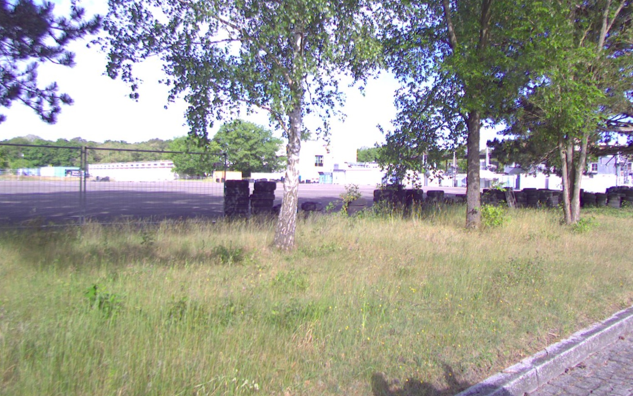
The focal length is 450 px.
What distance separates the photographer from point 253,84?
8372 millimetres

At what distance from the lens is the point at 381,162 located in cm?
1341

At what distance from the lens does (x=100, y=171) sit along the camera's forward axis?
11.1 metres

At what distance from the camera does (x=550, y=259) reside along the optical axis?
6.94 meters

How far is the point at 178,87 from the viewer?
27.0 ft

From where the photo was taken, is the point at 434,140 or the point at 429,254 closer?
the point at 429,254

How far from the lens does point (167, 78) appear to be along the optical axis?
7.94 meters

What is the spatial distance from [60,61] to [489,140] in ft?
71.7

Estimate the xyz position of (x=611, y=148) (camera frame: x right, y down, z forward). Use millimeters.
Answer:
(14392, -2312, 21709)

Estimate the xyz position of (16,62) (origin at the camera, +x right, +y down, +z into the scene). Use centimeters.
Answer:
(-504, -218, 756)

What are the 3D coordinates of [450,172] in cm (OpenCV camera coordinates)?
(385, -71, 1286)

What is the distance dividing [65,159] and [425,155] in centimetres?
944

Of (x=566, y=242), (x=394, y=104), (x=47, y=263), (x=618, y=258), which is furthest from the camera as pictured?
(x=394, y=104)

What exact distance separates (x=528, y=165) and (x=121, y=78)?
15061mm

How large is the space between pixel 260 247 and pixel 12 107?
215 inches

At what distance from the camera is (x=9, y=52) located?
690 centimetres

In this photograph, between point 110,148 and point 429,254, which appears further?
point 110,148

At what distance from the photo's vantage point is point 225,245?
25.4 ft

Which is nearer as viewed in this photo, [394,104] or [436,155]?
[436,155]

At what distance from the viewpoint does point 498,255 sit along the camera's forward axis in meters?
6.93

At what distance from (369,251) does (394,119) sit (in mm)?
7566

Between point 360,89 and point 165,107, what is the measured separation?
5533mm

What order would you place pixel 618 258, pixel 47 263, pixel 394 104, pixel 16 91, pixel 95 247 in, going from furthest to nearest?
pixel 394 104 > pixel 16 91 > pixel 618 258 > pixel 95 247 > pixel 47 263
